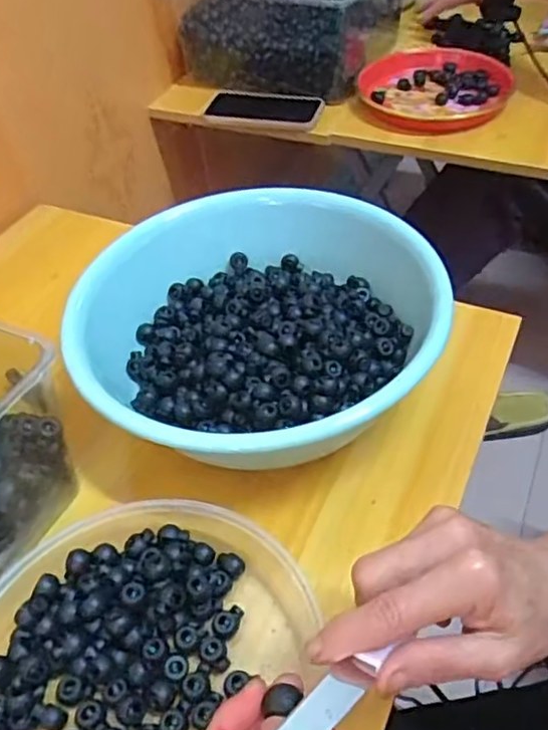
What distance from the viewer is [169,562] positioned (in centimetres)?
42.7

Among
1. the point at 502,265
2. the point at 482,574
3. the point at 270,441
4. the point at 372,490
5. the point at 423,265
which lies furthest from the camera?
the point at 502,265

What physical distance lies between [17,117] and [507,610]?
76.0 centimetres

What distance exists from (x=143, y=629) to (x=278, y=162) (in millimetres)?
798

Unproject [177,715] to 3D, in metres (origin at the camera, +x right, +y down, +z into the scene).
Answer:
(-0.057, 0.209, 0.381)

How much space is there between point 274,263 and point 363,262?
0.304 ft

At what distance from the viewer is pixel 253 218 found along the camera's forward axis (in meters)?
0.623

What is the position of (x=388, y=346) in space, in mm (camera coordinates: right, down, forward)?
(97, -15, 527)

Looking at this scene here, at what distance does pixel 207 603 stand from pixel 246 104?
722mm

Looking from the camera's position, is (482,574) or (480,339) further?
(480,339)

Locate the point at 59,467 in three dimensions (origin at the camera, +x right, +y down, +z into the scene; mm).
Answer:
(-155, 75, 474)

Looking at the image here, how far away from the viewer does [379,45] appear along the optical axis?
3.446 feet

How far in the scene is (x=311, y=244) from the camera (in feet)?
2.035

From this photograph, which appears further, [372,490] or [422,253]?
[422,253]

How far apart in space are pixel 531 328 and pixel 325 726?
1155mm

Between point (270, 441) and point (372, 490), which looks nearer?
point (270, 441)

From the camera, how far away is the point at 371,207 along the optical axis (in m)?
0.575

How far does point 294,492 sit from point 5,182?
0.530m

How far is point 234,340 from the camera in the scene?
1.795 feet

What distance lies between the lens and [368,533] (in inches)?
18.41

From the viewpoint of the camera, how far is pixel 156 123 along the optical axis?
96.8 centimetres

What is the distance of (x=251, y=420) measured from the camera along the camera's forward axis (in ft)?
1.624

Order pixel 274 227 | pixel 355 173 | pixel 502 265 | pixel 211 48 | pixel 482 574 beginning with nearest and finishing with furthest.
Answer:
pixel 482 574, pixel 274 227, pixel 211 48, pixel 355 173, pixel 502 265
